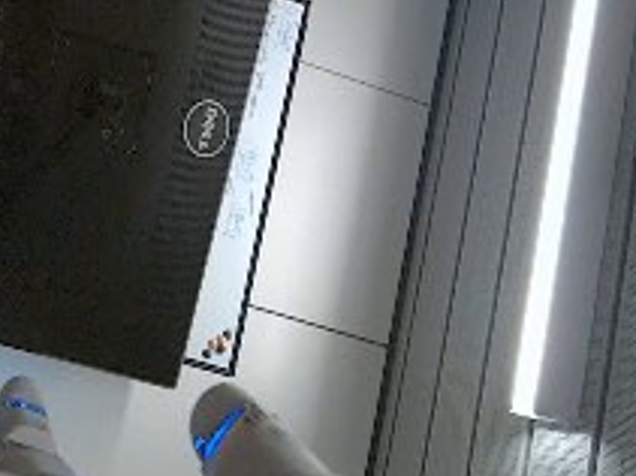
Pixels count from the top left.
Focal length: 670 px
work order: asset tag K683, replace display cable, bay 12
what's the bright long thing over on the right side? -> it's a lit strip light.
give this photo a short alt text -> tilted view of a dell monitor, whiteboard and gripper fingers
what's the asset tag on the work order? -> K683
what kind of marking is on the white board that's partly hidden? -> it has faint blue handwriting or scribbles on it.
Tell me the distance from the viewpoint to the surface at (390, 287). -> 253cm.
